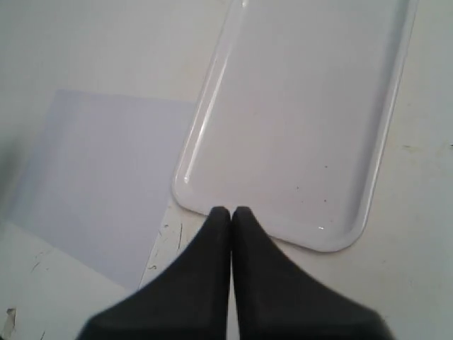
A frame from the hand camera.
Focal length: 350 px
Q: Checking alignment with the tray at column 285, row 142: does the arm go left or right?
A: right
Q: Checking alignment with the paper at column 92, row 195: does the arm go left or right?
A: left
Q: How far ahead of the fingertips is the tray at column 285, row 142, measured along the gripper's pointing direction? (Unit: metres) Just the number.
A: 0.204
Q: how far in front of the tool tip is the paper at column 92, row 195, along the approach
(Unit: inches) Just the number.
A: 11.3
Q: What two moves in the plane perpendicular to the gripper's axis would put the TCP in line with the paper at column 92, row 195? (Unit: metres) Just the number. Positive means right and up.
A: -0.162, -0.122
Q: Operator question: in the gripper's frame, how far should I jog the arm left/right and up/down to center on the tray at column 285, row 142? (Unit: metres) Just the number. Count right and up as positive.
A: 0.056, -0.027
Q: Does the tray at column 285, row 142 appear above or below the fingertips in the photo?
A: above
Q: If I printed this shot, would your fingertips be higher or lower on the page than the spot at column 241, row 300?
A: higher
